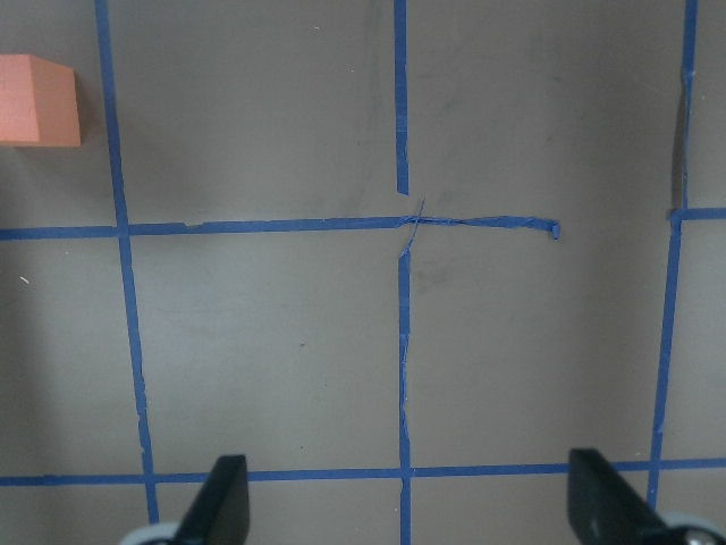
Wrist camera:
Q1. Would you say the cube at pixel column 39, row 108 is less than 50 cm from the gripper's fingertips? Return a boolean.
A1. True

